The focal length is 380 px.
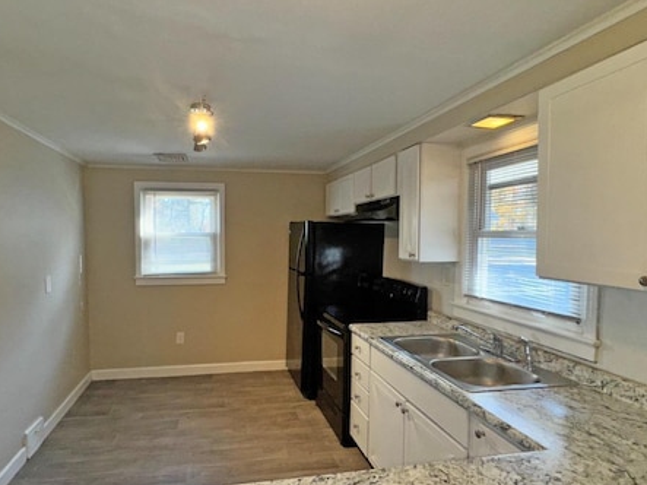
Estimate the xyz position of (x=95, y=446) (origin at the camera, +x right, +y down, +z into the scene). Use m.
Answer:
(-1.70, 1.52, 2.62)

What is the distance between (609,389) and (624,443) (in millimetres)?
480

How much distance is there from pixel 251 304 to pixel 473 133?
2.91 m

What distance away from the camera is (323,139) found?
3.12 m

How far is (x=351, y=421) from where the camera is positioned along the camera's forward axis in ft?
9.22

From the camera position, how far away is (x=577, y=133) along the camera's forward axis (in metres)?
1.51

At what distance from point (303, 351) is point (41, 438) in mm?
2231

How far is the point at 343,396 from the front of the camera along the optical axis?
2.84 meters

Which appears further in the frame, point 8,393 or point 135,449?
point 135,449

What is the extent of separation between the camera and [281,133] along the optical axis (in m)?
2.90

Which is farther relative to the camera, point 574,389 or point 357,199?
point 357,199

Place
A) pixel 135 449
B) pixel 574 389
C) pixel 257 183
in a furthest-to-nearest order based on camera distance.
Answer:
pixel 257 183 > pixel 135 449 > pixel 574 389

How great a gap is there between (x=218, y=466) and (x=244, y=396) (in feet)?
3.68

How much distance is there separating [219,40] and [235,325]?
3.37 m

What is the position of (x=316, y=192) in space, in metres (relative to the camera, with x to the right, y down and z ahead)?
(-0.12, -0.59, 4.58)

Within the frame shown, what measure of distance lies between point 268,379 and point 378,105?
3020 millimetres

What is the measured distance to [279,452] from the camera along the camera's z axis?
2.72m

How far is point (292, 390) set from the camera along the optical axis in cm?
380

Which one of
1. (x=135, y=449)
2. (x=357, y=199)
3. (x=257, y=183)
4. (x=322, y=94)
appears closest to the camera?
(x=322, y=94)

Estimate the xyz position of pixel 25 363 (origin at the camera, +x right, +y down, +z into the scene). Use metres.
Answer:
(-2.10, 0.85, 2.44)

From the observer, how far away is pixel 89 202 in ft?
12.4

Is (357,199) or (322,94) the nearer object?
(322,94)

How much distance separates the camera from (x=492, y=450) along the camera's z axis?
4.90 ft
